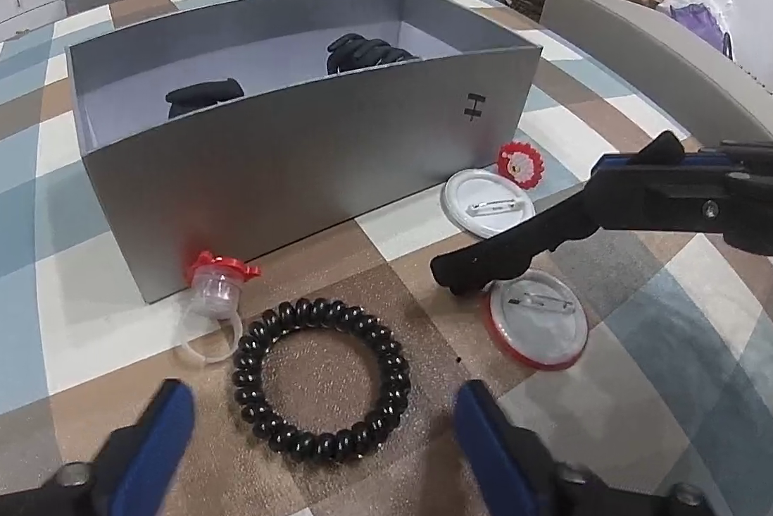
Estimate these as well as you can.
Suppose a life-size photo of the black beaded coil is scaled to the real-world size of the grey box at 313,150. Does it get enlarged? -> yes
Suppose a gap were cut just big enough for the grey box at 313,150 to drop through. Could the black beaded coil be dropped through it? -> yes
